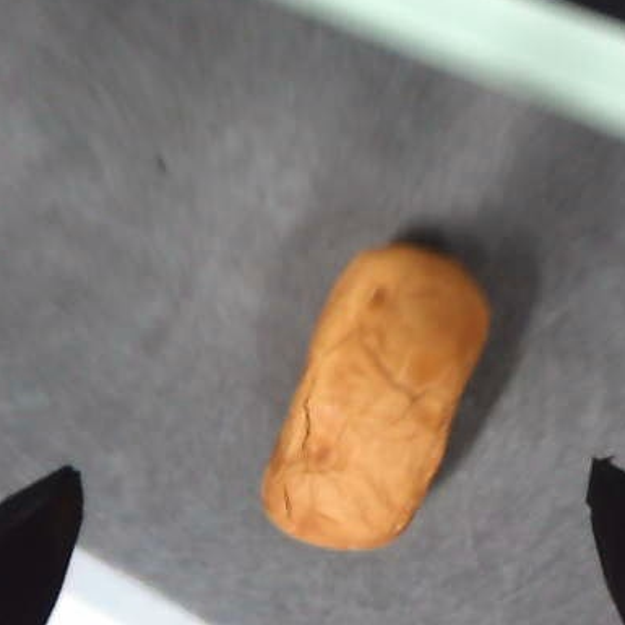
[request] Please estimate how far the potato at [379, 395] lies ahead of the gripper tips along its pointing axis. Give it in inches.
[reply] 2.8 in
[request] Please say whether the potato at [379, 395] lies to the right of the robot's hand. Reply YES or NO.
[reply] YES
